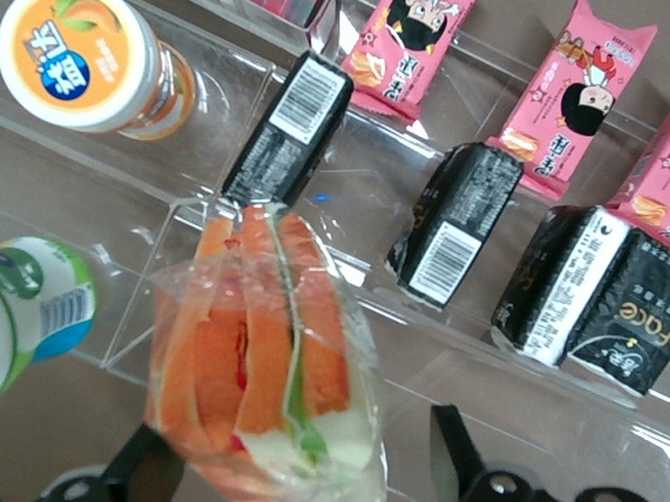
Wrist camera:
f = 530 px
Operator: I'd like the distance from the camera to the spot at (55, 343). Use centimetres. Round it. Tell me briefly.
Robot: Along the camera's viewing axis, the spot at (55, 343) is 20 centimetres out.
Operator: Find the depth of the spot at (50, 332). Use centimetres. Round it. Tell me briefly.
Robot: In this image, the depth of the spot at (50, 332) is roughly 19 centimetres.
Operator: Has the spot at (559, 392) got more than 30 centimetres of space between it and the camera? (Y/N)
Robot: Y
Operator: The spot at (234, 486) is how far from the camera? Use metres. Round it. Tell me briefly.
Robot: Measured from the camera, the spot at (234, 486) is 0.14 metres away.
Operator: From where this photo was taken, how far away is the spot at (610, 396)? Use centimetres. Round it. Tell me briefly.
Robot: The spot at (610, 396) sits 28 centimetres from the camera.
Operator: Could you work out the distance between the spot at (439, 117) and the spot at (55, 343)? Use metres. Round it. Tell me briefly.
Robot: The spot at (439, 117) and the spot at (55, 343) sit about 0.27 metres from each other.
